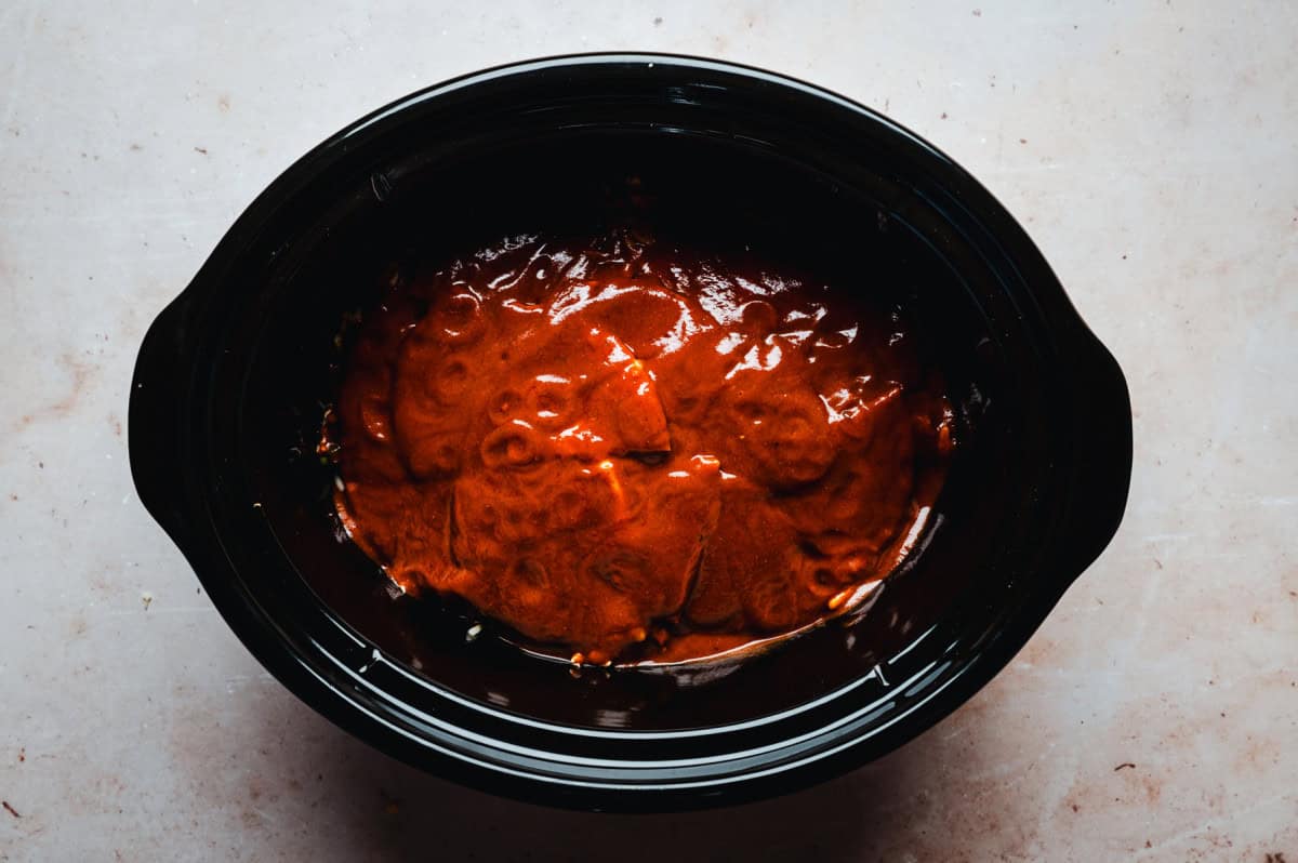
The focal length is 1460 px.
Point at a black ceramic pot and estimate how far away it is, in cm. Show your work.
Pixel: (699, 180)
Endpoints: (130, 413), (1127, 443)
Apparent size = √((1127 − 130)² + (443 − 413)²) = 997 px
Physical size ≈ 34.4 cm
Distance = focal length × physical size / apparent size = 1460 × 34.4 / 997 = 50.4 cm
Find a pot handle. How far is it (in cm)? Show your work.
Pixel: (160, 417)
Endpoints: (162, 527), (175, 299)
Apparent size = √((175 − 162)² + (527 − 299)²) = 228 px
Physical size ≈ 7.8 cm
Distance = focal length × physical size / apparent size = 1460 × 7.8 / 228 = 49.9 cm
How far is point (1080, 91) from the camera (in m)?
0.60
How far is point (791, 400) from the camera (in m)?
0.54
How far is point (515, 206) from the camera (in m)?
0.55
